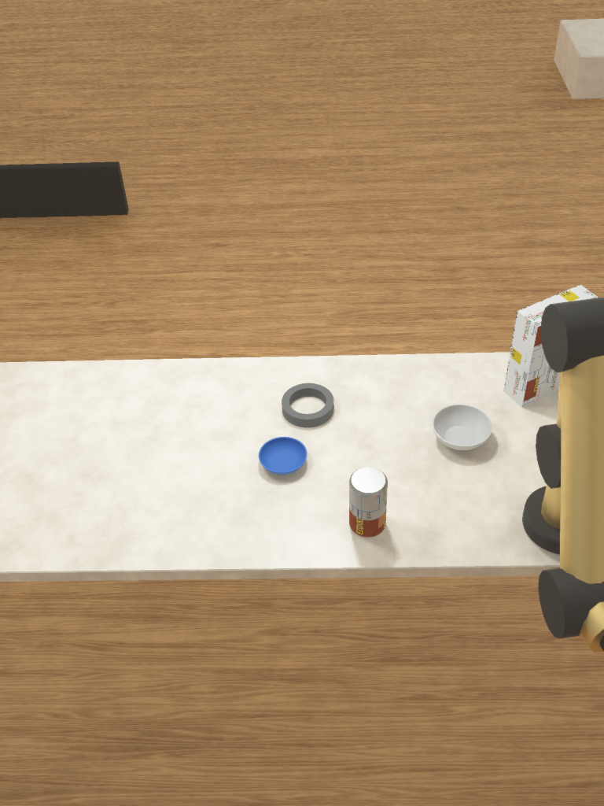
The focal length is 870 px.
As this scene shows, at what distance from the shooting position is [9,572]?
1.524 m

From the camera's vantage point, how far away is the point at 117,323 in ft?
9.921

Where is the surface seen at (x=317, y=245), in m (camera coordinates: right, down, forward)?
(0.059, -0.602, 3.320)

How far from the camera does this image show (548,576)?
4.373ft

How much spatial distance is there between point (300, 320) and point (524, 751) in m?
1.598

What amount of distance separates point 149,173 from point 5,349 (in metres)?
1.209

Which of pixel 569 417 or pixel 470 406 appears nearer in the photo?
pixel 569 417

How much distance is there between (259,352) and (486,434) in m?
1.318

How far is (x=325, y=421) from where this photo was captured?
69.14 inches

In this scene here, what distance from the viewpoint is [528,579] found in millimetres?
2205

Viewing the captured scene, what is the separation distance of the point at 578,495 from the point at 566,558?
0.330 ft

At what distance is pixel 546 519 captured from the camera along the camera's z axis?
4.960 feet

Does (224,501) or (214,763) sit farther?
(214,763)

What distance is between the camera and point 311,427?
68.89 inches

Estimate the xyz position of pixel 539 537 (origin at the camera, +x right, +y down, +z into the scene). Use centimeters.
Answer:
(41.3, 23.3, 150.1)

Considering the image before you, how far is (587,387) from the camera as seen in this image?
1292 millimetres

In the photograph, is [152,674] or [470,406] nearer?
[470,406]
